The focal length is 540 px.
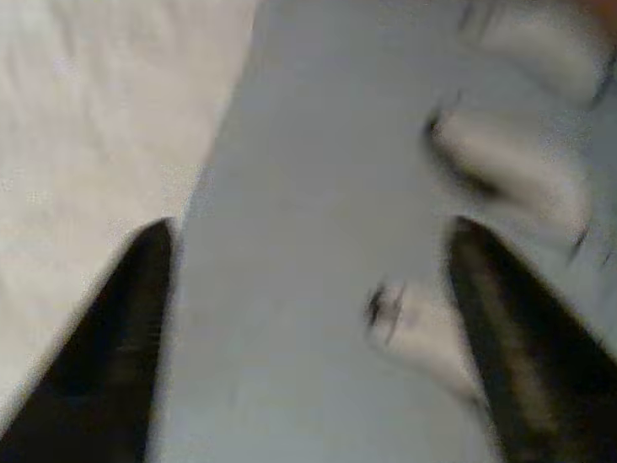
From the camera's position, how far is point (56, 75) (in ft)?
2.284

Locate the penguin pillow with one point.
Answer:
[302, 270]

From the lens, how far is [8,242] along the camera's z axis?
23.42 inches

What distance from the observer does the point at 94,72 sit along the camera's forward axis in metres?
0.683

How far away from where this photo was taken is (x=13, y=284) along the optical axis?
1.865ft

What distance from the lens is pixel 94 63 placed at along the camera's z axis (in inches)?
27.17

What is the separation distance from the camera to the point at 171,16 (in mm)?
696

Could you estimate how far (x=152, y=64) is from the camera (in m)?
0.668

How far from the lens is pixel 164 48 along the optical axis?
2.214 feet

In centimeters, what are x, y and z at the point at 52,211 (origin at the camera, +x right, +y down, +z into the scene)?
(-29.5, -2.3, 60.3)

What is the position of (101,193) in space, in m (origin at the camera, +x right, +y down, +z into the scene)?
(-0.236, -0.043, 0.601)
